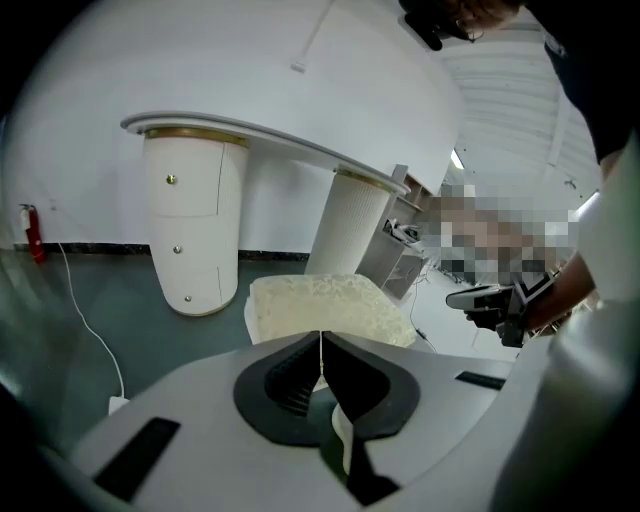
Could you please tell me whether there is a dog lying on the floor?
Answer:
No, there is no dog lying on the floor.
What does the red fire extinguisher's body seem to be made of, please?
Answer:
Painted metal
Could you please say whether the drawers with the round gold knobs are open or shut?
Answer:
They are shut.
How far off is the surface at <284, 120> from whoever took this picture? Report lengths in millimeters. A rough figure will do. Number only.
Answer:
634
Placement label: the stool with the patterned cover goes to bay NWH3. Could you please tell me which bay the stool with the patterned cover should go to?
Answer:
Bay NWH3
depth of the surface at <416, 148>
Report lengths in millimeters. A rough figure will do. Number only.
Answer:
1017
Estimate the camera's range to the dressing table at <291, 144>. Report lengths in millimeters. A rough figure will do. Number only.
Answer:
359
The surface at <330, 157> is how far from the camera? Report lengths in millimeters. A rough figure will do. Number only.
Answer:
419
